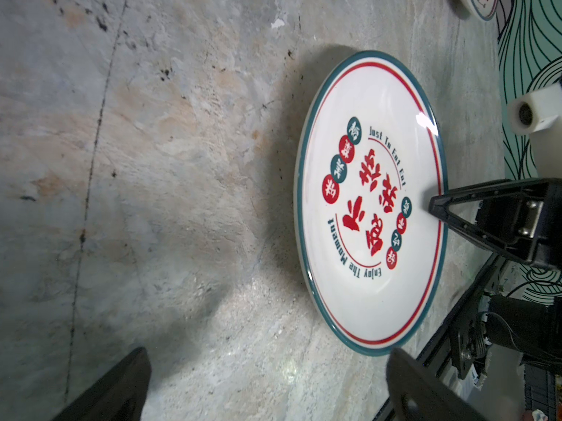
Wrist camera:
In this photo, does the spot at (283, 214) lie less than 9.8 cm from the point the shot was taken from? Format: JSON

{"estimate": false}

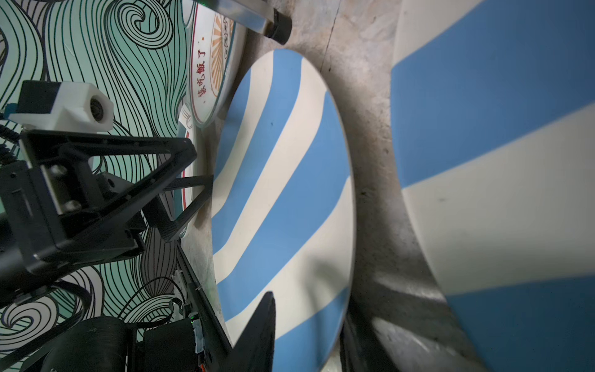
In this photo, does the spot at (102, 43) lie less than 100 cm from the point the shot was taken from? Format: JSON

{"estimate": true}

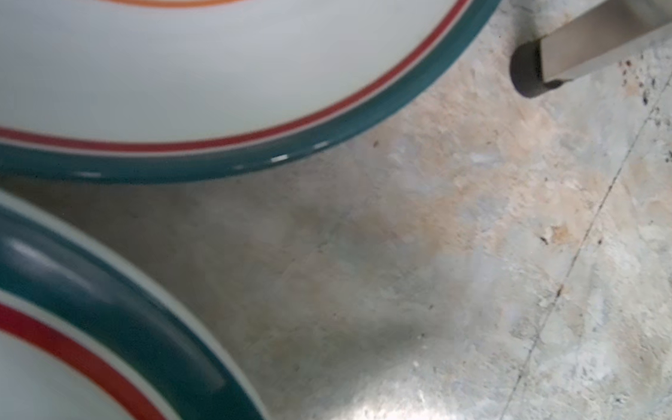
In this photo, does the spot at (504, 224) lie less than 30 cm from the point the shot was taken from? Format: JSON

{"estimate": true}

